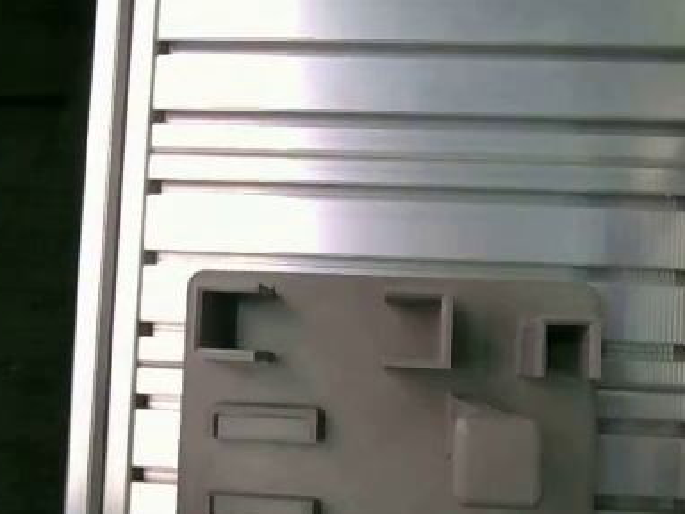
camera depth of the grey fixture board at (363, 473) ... 14 in
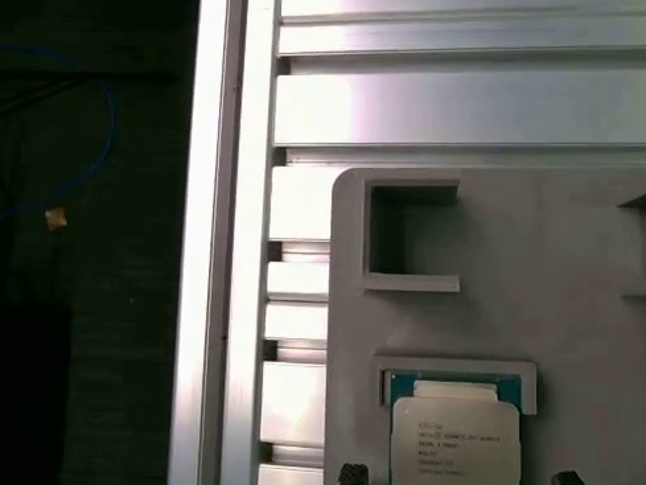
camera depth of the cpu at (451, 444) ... 7 in
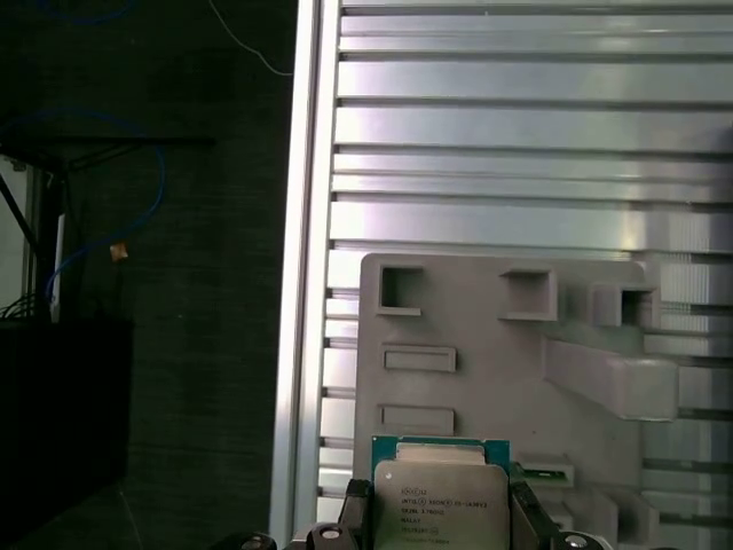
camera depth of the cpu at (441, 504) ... 5 in
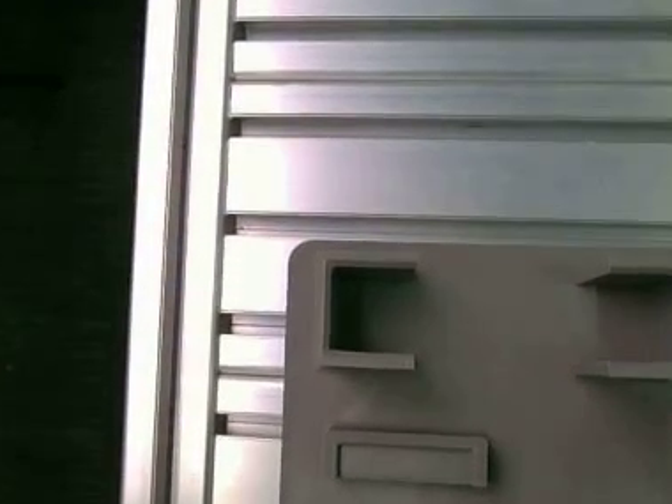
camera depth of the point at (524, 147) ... 11 in
